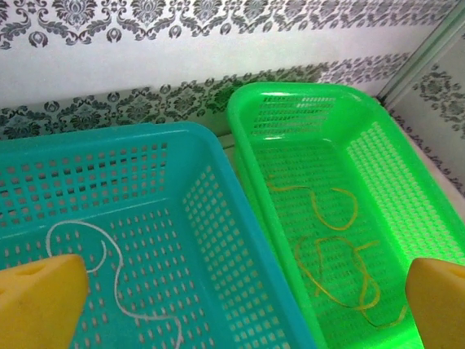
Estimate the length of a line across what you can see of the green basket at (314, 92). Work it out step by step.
Actual size ≈ 36.1 cm
Edge pixels: (257, 83), (411, 315)
Size in the image = sqrt((411 - 257)^2 + (315 - 83)^2) = 278 px
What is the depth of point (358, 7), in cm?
43.8
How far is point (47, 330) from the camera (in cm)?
7.8
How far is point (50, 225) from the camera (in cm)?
33.4
